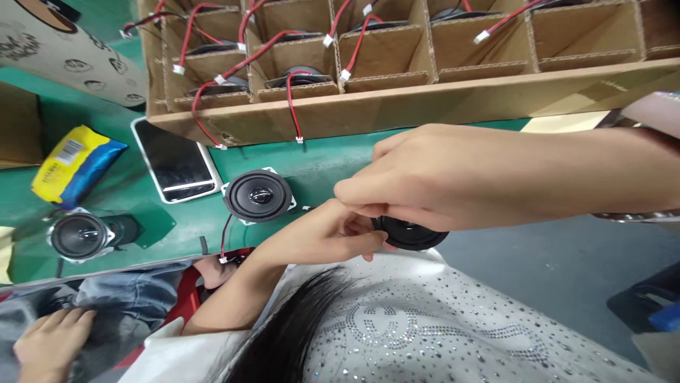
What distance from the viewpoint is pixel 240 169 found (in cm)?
20.5

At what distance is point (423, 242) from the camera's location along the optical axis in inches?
6.19

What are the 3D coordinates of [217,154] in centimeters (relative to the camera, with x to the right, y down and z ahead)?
(-15.3, -6.2, 20.8)

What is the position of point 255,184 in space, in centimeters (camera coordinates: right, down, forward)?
(-8.8, -1.0, 17.4)

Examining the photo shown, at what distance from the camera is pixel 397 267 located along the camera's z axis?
22.9 cm

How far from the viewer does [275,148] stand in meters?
0.20

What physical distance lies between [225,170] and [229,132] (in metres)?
0.07

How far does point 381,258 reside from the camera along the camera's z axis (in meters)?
0.23

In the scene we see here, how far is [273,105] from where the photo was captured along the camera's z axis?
0.422 ft

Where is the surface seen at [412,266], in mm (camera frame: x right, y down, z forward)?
(101, 136, 226)

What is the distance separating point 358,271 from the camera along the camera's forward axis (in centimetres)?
22.8

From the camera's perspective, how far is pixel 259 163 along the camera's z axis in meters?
0.20

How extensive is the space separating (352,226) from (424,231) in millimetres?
69

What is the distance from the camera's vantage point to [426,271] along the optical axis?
0.716 feet
